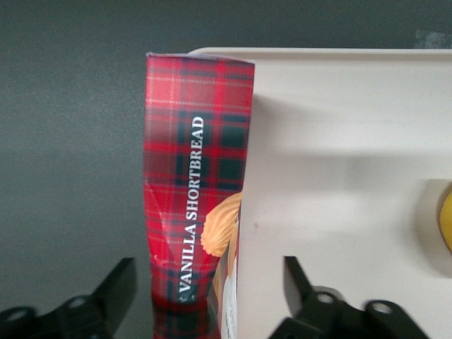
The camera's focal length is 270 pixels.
- the red cookie box seen at (x=194, y=177) in-plane TCP correction (centimeters; count right and down as positive): (0, -6)
- EE vertical move in image to aim at the beige tray seen at (x=339, y=141): up
- the beige tray seen at (x=339, y=141) sideways distance from gripper (centimeters; use signs: + is right): 10
- TCP approach offset of the beige tray seen at (x=339, y=141) (centimeters): 5
